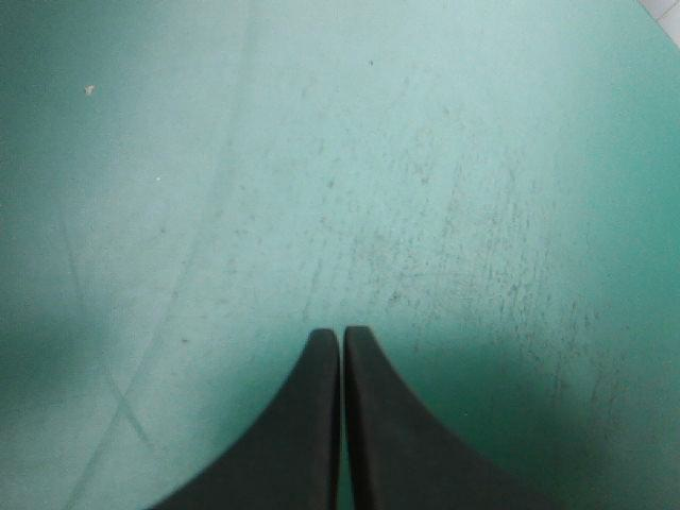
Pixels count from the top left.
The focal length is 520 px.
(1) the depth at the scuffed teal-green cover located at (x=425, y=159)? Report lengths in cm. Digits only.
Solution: 33.9
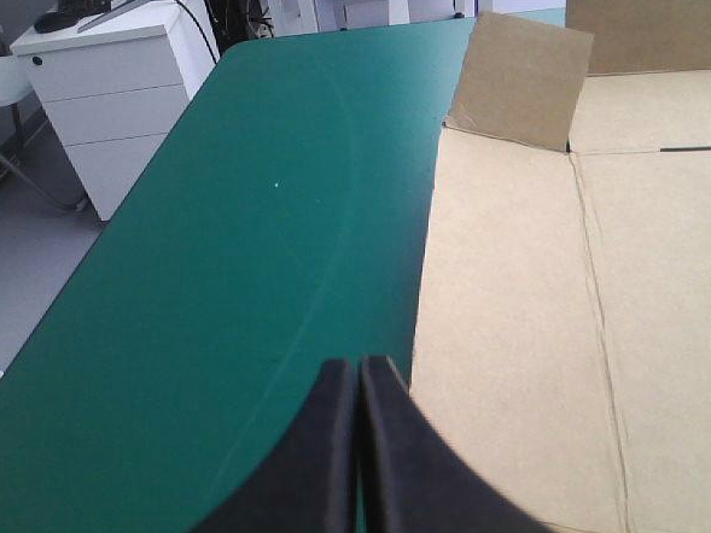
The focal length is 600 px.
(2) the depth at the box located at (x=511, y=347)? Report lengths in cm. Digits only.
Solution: 33.2
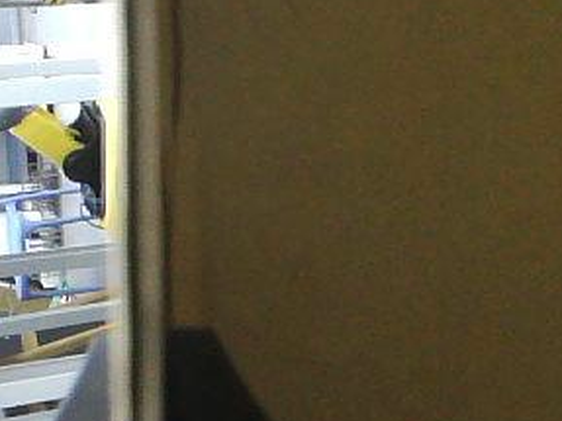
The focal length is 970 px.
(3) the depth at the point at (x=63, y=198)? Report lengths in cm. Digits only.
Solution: 443.2
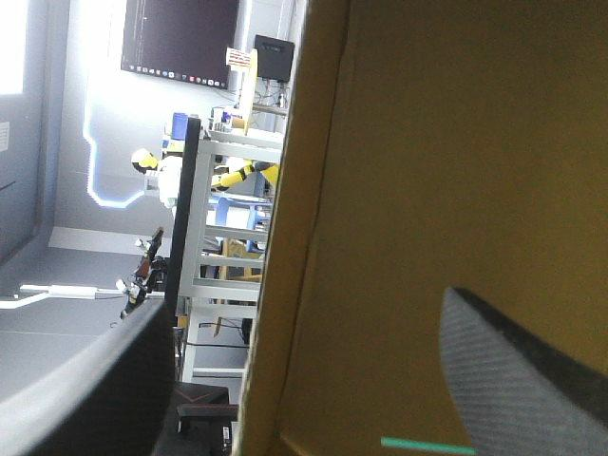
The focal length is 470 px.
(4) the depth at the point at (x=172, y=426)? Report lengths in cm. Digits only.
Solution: 170.7
